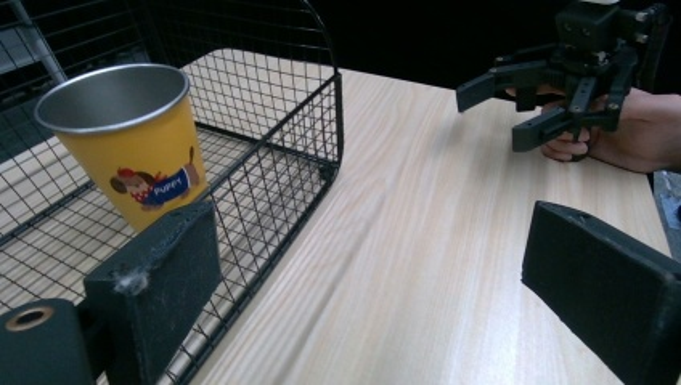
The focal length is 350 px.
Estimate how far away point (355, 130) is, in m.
0.401
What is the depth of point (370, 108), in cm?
43.9
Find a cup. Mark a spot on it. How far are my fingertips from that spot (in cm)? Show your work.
Where the fingertips would meet: pixel (370, 215), depth: about 11.4 cm
Cup: pixel (129, 145), depth: about 19.4 cm
Forward = object depth - fingertip depth = 19.4 - 11.4 = 8.0 cm
Right of the fingertips: about -12.8 cm
Down from the fingertips: about -3.4 cm
Straight-line distance = sqrt(forward^2 + right^2 + down^2) = sqrt(8.0^2 + (-12.8)^2 + (-3.4)^2) = 15.5 cm
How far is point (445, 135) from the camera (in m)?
0.392
